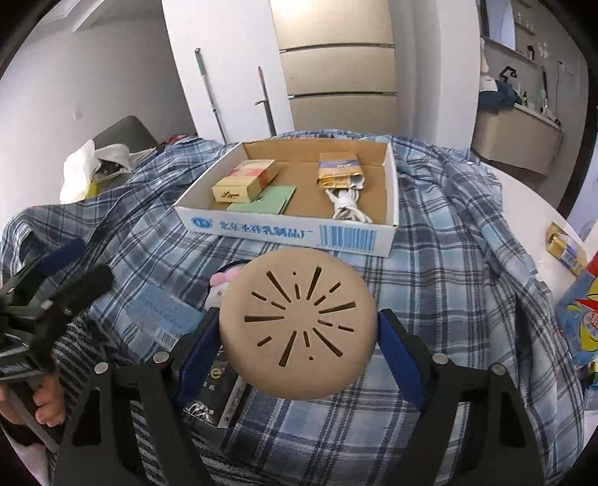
The z-distance from the camera to the round tan squishy bun located at (299, 325) is 10.2 centimetres.
The camera is separated from the spot at pixel (393, 190) by 20.9 centimetres.
The estimated distance from the round tan squishy bun located at (299, 325) to the plaid cloth located at (449, 262) is 16.3 centimetres.
Depth comparison of the plaid cloth located at (449, 262) and the spot at pixel (484, 301): the farther is the plaid cloth located at (449, 262).
The spot at pixel (293, 174) sits 32.4 centimetres from the camera.
Straight-line distance, the spot at pixel (293, 174) to the spot at pixel (195, 371): 29.7 centimetres.
From where the picture was taken, the spot at pixel (309, 222) is about 19.7 centimetres away.
